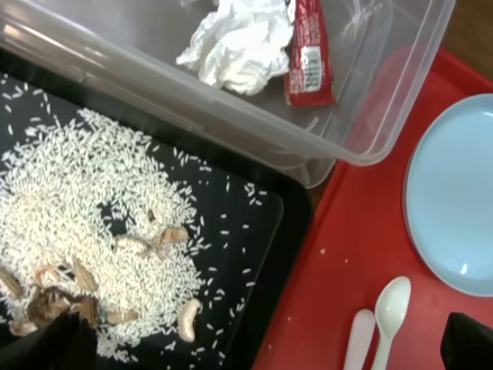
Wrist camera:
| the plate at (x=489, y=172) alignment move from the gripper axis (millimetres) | right by 215, then down by 56 |
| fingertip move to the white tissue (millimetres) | left by 24, then up by 55, then forward by 210 |
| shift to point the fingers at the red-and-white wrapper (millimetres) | right by 31, then up by 36 |
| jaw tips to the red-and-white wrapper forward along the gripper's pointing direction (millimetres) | 224 |
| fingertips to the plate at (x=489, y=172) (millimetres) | 343 |
